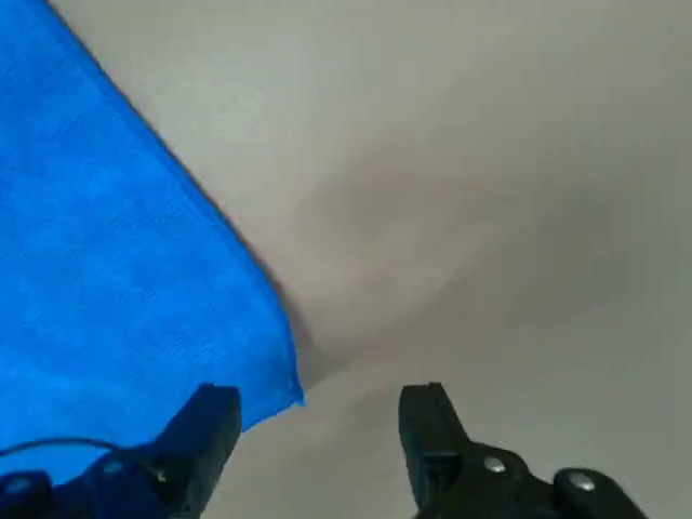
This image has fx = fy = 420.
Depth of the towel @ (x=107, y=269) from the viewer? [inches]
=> The towel @ (x=107, y=269) sits about 7.3 inches away.
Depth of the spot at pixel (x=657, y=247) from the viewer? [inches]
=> The spot at pixel (x=657, y=247) sits about 6.7 inches away.
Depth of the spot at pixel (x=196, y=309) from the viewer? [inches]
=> The spot at pixel (x=196, y=309) sits about 7.4 inches away.
